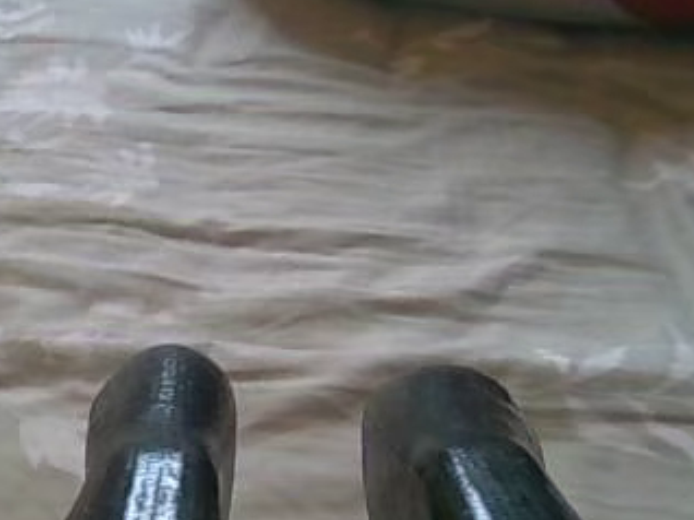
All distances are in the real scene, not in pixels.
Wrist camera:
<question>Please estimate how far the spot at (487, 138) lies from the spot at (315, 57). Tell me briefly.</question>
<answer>5.7 in or so.</answer>
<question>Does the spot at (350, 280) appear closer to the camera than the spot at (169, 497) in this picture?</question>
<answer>nope</answer>
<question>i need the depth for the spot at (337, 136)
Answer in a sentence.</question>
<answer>It's roughly 23.0 in from the lens.</answer>
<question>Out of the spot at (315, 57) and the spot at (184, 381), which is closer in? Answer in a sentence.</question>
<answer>The closer one is the spot at (184, 381).</answer>
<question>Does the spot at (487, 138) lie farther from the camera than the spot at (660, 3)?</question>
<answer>nope</answer>
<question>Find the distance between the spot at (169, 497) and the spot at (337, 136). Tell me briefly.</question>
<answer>~20.6 in</answer>
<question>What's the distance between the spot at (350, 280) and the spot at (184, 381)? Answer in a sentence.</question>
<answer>They're about 14.8 in apart.</answer>
